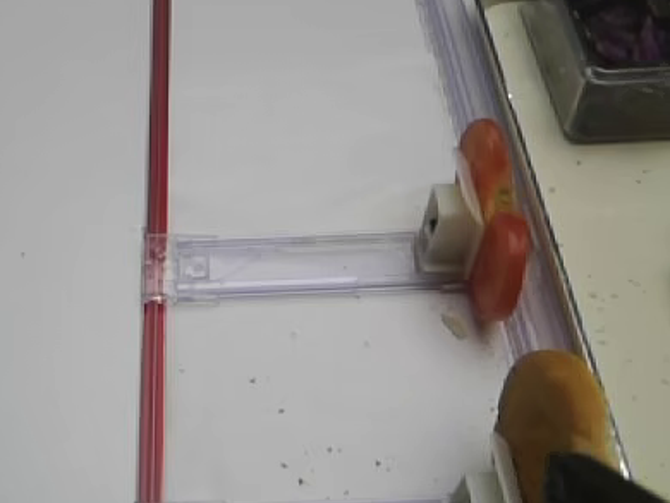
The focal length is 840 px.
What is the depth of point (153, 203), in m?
0.430
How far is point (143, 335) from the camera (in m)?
0.387
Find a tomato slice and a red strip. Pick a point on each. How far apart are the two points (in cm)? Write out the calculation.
Tomato slice: pixel (495, 284), depth ≈ 35.0 cm
Red strip: pixel (152, 412), depth ≈ 36.5 cm
Offset across the image ≈ 15.5 cm
Depth offset = 36.5 - 35.0 = 1.5 cm
Straight-line distance = √(offset across the image² + depth offset²) = √(15.5² + 1.5²) = 15.6 cm
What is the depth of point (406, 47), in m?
0.493
